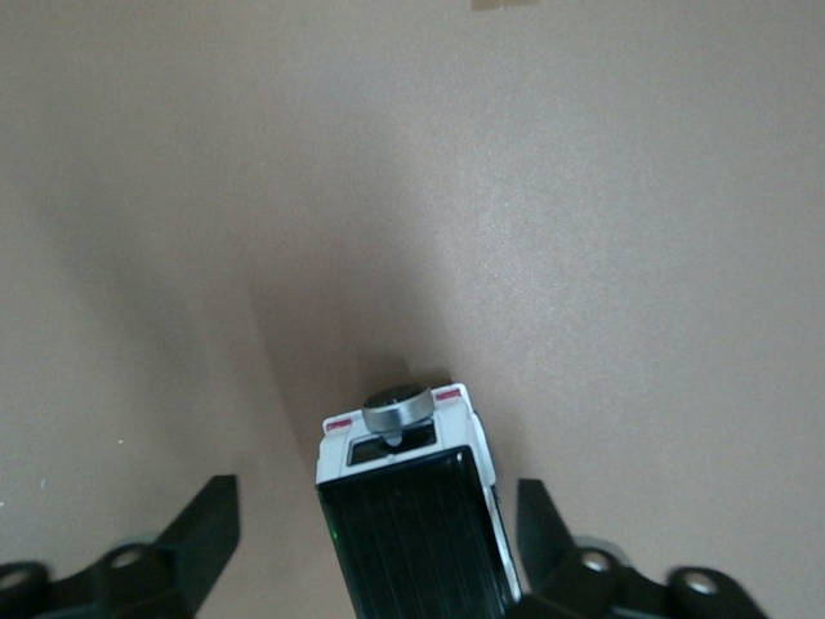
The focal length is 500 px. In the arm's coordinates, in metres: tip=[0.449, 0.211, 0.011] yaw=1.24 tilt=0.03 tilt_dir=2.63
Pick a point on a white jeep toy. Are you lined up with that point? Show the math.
White jeep toy: pixel (410, 497)
Where the gripper would land: (382, 493)
Error right in the image ≈ 0.009 m
Error up in the image ≈ 0.013 m
Image right, in the arm's axes = (cos(yaw), sin(yaw)) = (cos(1.24), sin(1.24)) = (0.325, 0.946)
Image up, in the arm's axes = (-sin(yaw), cos(yaw)) = (-0.946, 0.325)
Move = error right × image right + error up × image up = 0.009 × (0.325, 0.946) + 0.013 × (-0.946, 0.325) = (-0.009, 0.013) m
Target = tip + move = (0.449, 0.211) + (-0.009, 0.013) = (0.440, 0.224) m
Distance to move = √((-0.009)² + 0.013²) = 0.016 m
Lined up (within 0.02 m)? 0.016 < 0.02, so yes
